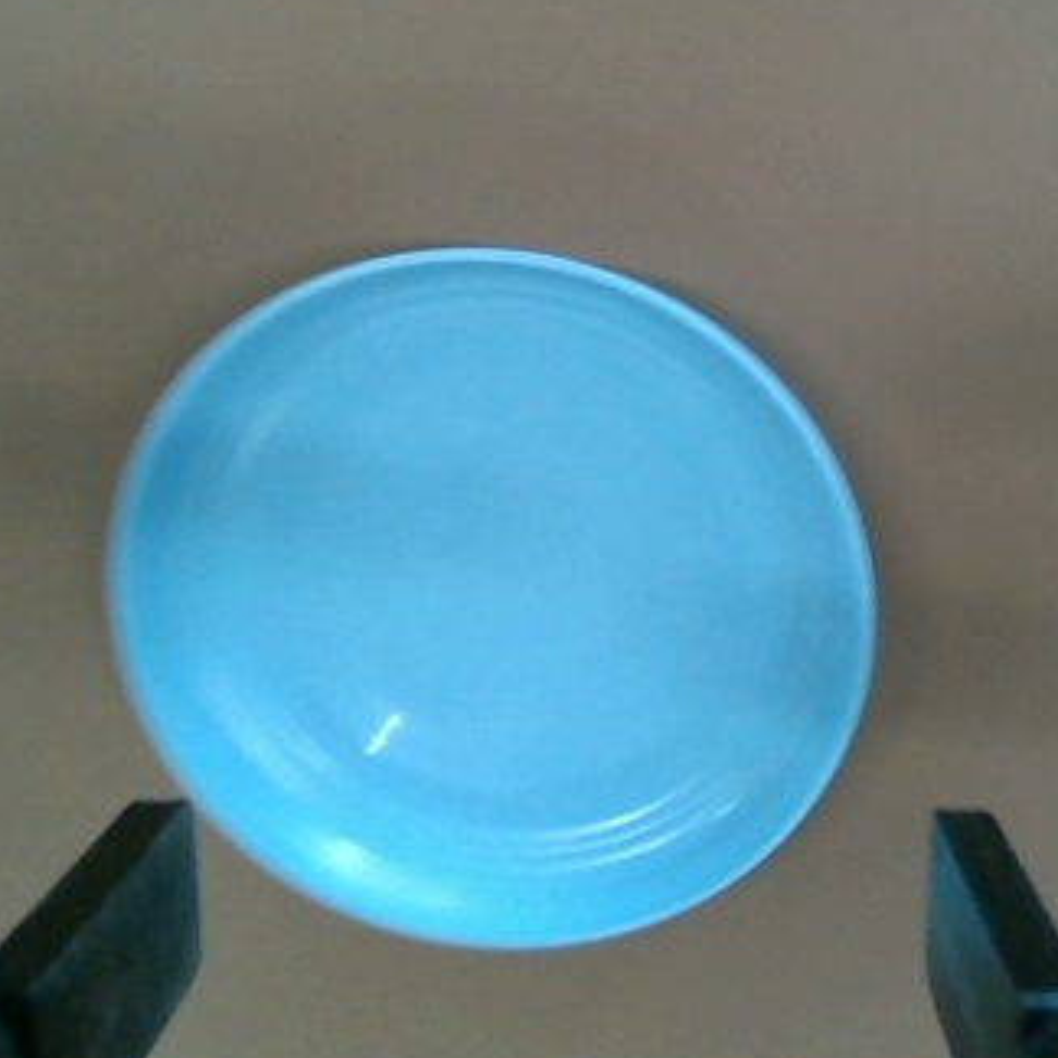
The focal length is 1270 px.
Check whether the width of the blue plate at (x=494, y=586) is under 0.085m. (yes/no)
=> no
